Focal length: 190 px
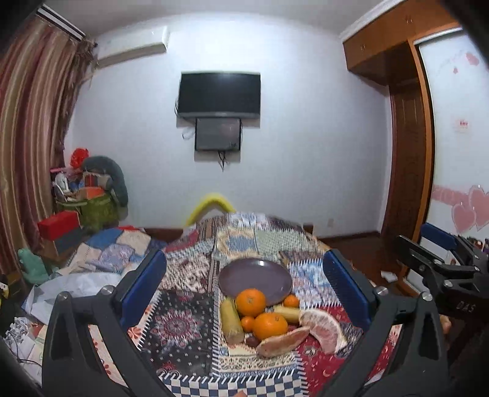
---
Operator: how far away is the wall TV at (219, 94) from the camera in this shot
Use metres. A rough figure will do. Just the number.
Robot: 1.4
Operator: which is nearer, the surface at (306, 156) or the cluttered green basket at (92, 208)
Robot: cluttered green basket at (92, 208)
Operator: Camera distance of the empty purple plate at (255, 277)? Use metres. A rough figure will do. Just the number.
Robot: 0.5
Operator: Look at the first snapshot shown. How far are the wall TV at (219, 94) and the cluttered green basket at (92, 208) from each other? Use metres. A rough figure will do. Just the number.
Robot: 1.4
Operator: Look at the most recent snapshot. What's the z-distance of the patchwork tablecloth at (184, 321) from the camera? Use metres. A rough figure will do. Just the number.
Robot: 0.3
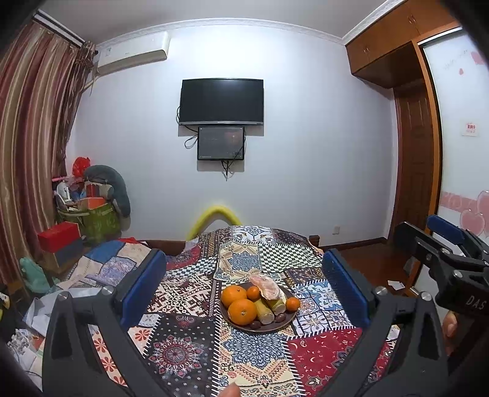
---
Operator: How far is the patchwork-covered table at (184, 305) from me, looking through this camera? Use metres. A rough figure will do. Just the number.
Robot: 0.4
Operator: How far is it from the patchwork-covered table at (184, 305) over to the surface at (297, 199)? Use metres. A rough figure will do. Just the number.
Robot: 1.5
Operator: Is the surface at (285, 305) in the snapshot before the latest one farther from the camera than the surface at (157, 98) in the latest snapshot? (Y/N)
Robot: N
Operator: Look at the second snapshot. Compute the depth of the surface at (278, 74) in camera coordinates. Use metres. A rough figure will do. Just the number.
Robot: 1.5
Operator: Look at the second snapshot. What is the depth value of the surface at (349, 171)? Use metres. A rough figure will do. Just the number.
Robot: 1.7
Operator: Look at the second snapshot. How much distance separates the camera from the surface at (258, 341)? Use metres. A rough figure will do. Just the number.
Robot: 0.3
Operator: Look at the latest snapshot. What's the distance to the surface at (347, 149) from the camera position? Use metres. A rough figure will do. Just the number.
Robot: 1.7
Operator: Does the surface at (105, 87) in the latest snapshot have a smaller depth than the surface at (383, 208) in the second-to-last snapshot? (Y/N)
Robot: Y
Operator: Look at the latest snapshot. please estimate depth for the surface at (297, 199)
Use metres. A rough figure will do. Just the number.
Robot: 1.7
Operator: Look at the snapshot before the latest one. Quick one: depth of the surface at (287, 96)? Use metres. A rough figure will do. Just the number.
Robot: 1.6
